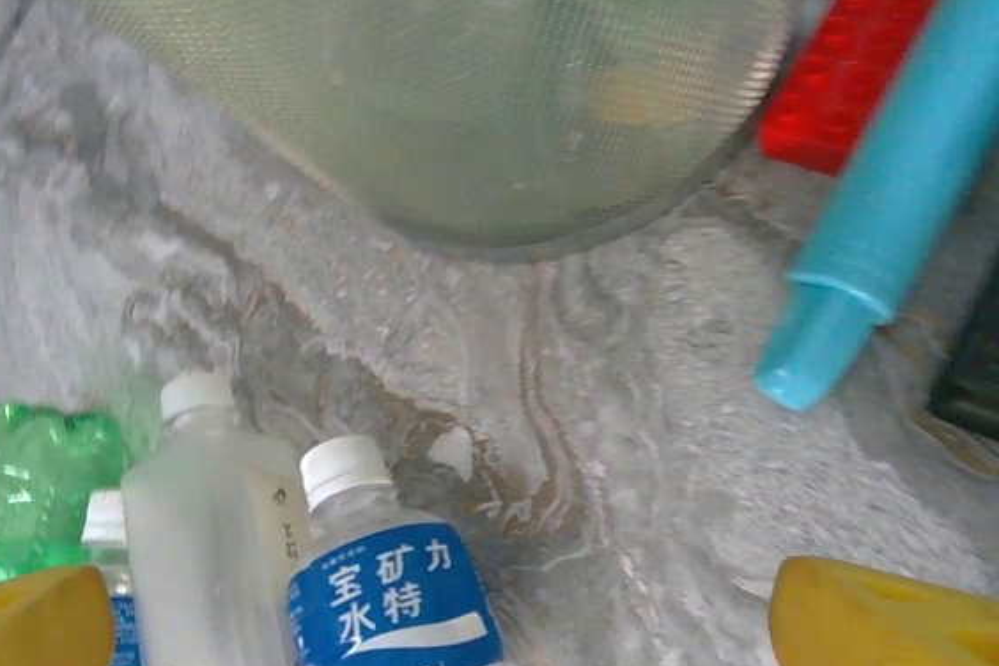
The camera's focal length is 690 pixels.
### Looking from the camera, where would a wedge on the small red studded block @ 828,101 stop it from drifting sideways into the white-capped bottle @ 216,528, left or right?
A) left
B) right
A

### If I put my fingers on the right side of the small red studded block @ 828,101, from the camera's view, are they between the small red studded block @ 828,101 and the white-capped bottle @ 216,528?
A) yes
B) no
B

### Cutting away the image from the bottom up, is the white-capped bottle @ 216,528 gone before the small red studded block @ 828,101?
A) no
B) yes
B

